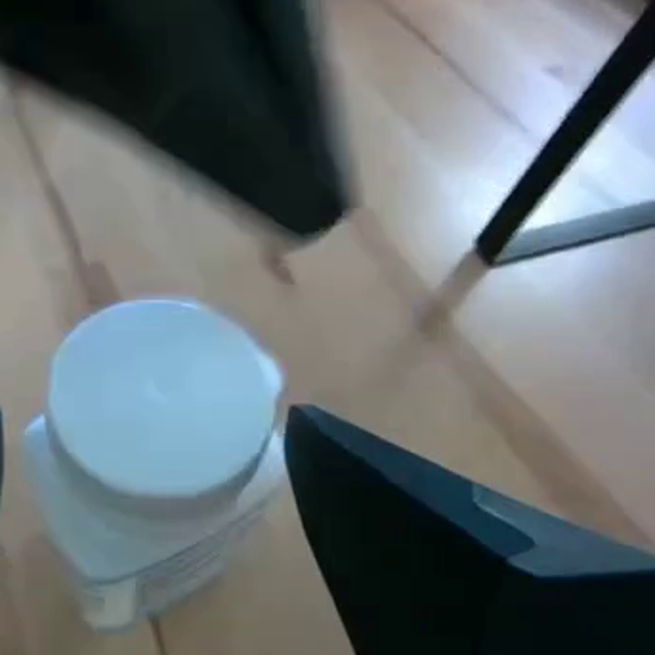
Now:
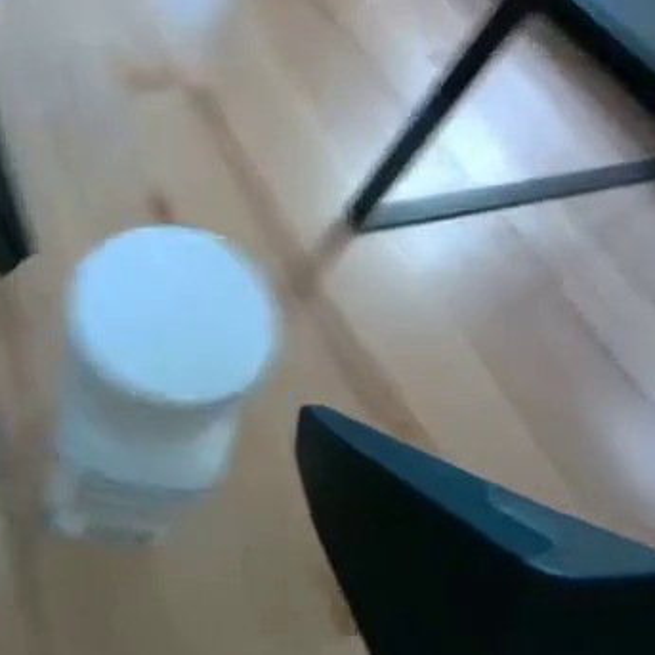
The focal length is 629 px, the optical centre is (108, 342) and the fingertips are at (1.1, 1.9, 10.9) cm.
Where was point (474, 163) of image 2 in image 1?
[620, 182]
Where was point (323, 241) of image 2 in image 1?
[452, 279]
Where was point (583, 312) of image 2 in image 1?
out of view
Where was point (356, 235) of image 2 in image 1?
[488, 269]
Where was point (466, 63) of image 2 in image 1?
[604, 86]
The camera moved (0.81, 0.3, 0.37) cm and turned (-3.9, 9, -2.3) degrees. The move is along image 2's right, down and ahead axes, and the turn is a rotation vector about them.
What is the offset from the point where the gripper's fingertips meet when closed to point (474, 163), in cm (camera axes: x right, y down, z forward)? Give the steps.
In image 1: (620, 182)
Lens distortion: small, but the parallax is too slight for a reliable depth
Depth ≈ 28.1 cm
Right of the camera ≈ 16.6 cm
Down from the camera ≈ -8.1 cm
Offset = (right, down, depth) - fingertips = (16.6, -8.1, 28.1) - (1.1, 1.9, 10.9) = (15.5, -10.0, 17.2) cm
Would closing now pinch that exact spot? no
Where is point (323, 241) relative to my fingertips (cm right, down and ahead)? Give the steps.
In image 1: (452, 279)
Lens distortion: small, but the parallax is too slight for a reliable depth
Depth ≈ 24.5 cm
Right of the camera = (x - centre x) * depth / focal length = (323 - 108) * 24.5 / 629 = 8.4 cm
Down from the camera = (y - centre y) * depth / focal length = (241 - 342) * 24.5 / 629 = -3.9 cm
Offset = (right, down, depth) - fingertips = (8.4, -3.9, 24.5) - (1.1, 1.9, 10.9) = (7.3, -5.8, 13.6) cm
Would closing now pinch that exact spot? no
